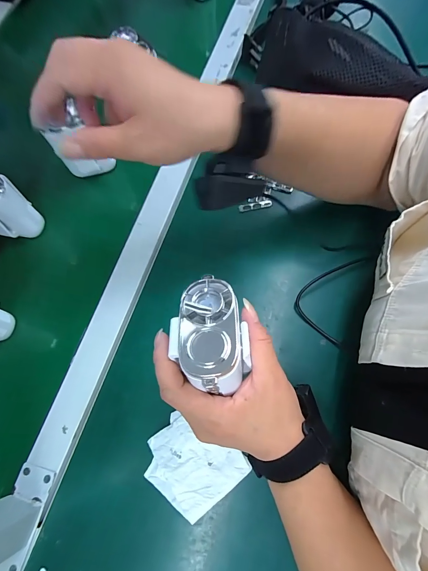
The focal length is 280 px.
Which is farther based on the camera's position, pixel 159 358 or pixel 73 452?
pixel 73 452

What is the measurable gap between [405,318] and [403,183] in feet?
0.48

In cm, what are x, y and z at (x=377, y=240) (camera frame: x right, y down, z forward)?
(19.4, -4.8, 34.6)

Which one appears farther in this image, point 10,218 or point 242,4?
point 242,4

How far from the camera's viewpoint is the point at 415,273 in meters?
0.22

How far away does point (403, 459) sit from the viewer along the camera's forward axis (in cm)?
16.2

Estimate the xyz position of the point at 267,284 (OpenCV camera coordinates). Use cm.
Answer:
(6.6, 0.4, 35.2)

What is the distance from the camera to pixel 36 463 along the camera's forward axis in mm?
281

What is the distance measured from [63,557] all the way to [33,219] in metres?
0.39

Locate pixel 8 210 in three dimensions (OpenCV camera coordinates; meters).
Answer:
(-0.249, -0.085, 0.359)

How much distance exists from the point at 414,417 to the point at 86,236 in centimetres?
47.3

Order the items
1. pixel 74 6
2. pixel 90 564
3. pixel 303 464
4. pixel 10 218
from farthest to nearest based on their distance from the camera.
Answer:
pixel 74 6 > pixel 10 218 > pixel 90 564 > pixel 303 464

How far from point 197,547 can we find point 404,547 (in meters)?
0.19

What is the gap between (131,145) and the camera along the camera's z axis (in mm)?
221

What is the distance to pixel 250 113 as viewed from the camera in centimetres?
23.2

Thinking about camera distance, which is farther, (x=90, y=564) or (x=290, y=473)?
(x=90, y=564)

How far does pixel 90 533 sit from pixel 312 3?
2.360ft

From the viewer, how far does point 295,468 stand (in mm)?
194

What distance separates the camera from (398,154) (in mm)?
283

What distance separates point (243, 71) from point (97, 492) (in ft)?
2.07

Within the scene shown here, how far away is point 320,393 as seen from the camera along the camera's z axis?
0.932ft

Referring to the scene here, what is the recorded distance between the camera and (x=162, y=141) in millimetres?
224

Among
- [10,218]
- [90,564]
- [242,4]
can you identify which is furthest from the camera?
[242,4]
